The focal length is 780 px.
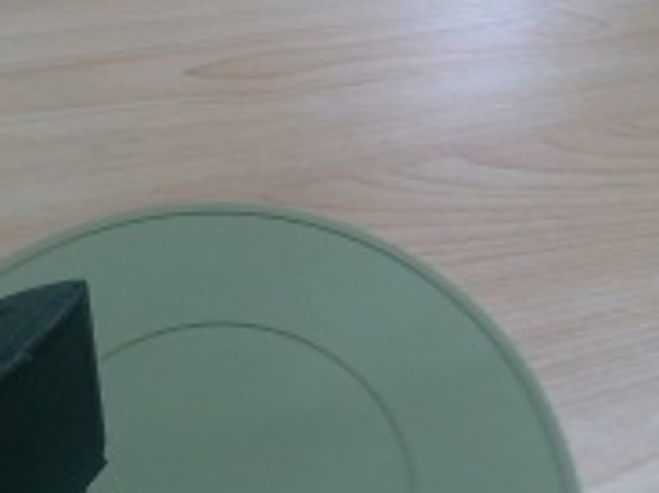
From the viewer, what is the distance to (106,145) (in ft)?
0.75

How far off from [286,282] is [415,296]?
0.03 m

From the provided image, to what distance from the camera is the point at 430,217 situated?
0.733ft

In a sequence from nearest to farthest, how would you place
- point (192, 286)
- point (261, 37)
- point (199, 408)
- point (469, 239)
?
point (199, 408) → point (192, 286) → point (469, 239) → point (261, 37)

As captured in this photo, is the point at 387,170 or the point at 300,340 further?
the point at 387,170

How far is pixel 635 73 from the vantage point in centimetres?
27.4

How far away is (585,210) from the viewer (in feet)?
0.76

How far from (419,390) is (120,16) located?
16.3 centimetres

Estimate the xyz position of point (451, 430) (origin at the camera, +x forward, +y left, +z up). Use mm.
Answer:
(178, -28, -42)

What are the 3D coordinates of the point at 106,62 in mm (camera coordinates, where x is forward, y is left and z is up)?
(249, 69, 57)

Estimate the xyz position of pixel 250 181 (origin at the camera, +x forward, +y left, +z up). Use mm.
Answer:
(226, 22, 18)

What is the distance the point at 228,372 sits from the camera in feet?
0.60

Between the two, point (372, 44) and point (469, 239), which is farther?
point (372, 44)

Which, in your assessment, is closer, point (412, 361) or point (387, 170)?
point (412, 361)

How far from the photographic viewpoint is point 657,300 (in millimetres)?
213

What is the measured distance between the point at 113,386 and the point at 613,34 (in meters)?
0.22

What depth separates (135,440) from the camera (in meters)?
0.17

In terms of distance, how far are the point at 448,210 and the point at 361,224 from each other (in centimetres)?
2.6

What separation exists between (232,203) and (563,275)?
94 millimetres

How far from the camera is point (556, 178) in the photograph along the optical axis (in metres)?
0.24

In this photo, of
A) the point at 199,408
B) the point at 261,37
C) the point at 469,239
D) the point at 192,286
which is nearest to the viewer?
the point at 199,408

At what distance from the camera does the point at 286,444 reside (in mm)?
173
